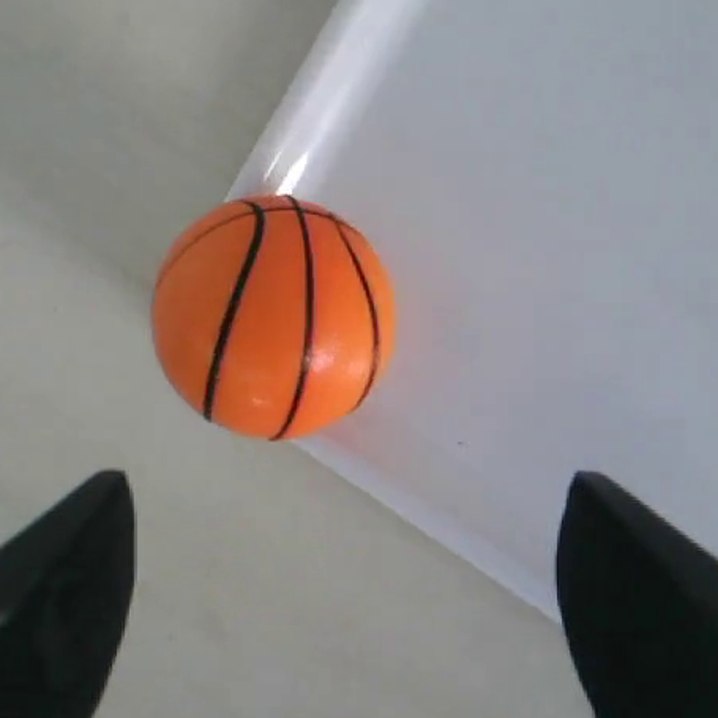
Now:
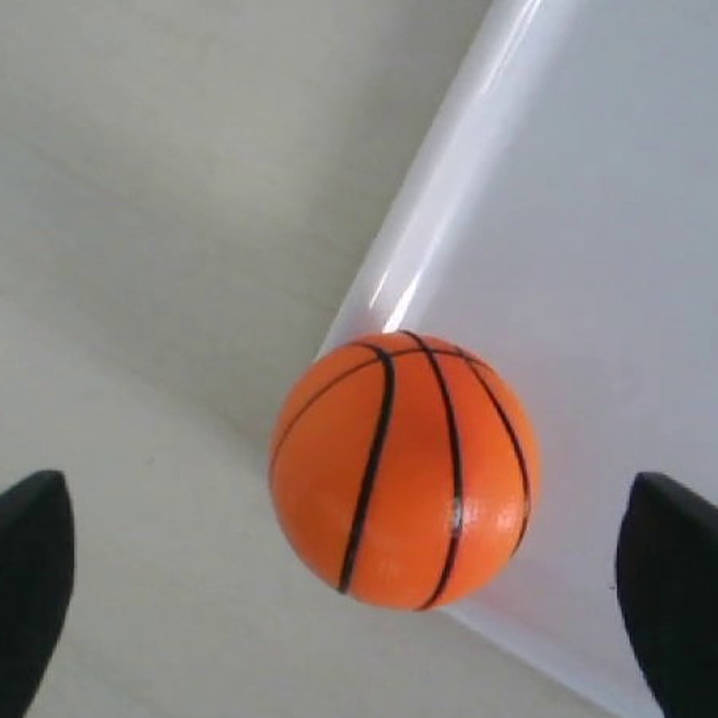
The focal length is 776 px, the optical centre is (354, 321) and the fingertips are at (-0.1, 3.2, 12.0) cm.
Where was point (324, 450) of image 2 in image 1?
[194, 289]
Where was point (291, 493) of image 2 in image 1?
[166, 327]
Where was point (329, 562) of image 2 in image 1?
[194, 391]
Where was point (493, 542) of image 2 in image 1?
[341, 384]
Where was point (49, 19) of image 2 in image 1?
out of view
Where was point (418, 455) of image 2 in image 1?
[277, 300]
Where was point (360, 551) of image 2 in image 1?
[220, 382]
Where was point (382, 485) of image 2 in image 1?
[242, 324]
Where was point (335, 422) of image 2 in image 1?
[206, 264]
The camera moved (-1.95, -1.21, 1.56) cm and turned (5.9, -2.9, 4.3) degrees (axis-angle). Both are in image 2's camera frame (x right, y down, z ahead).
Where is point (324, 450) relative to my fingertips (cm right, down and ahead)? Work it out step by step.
Same point in image 1: (194, 289)
Lens distortion: small
Without the rotation = (194, 289) rotated by (-5.9, 2.9, -4.3) degrees = (235, 379)
Parallax in x = 235 − 324 = -89 px
Pixels from centre = 235 − 354 = -119 px
Depth = (focal length × move right − pixels from centre × move ahead) / parallax = (776 × (-1.95) − (-119) × 1.56) / (-89) = (-1513.2 − (-185.64)) / (-89) = -1327.56 / (-89) = 14.9 cm
Right of the camera = (x − centre x) × depth / focal length = (324 − 354) × 14.9 / 776 = -0.6 cm
Down from the camera = (y − centre y) × depth / focal length = (450 − 321) × 14.9 / 776 = 2.5 cm
Offset = (right, down, depth) − fingertips = (-0.6, 2.5, 14.9) − (-0.1, 3.2, 12.0) = (-0.5, -0.7, 2.9) cm
Between the fingers? no
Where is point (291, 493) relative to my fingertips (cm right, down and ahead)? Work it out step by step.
Same point in image 1: (166, 327)
Lens distortion: small
Without the rotation = (166, 327) rotated by (-5.9, 2.9, -4.3) degrees = (210, 419)
Parallax in x = 210 − 291 = -81 px
Pixels from centre = 210 − 354 = -144 px
Depth = (focal length × move right − pixels from centre × move ahead) / parallax = (776 × (-1.95) − (-144) × 1.56) / (-81) = (-1513.2 − (-224.64)) / (-81) = -1288.56 / (-81) = 15.9 cm
Right of the camera = (x − centre x) × depth / focal length = (291 − 354) × 15.9 / 776 = -1.3 cm
Down from the camera = (y − centre y) × depth / focal length = (493 − 321) × 15.9 / 776 = 3.5 cm
Offset = (right, down, depth) − fingertips = (-1.3, 3.5, 15.9) − (-0.1, 3.2, 12.0) = (-1.2, 0.3, 3.9) cm
Between the fingers? no
